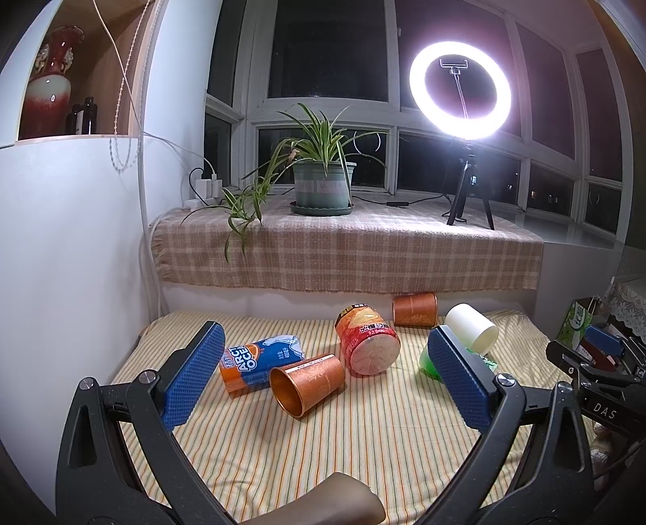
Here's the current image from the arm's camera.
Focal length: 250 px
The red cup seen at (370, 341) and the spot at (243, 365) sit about 173 mm from each other.
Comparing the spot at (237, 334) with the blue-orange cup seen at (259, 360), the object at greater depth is the spot at (237, 334).
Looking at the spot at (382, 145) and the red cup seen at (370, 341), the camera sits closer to the red cup seen at (370, 341).
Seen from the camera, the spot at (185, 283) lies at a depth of 479 mm.
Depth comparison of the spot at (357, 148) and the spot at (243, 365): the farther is the spot at (357, 148).
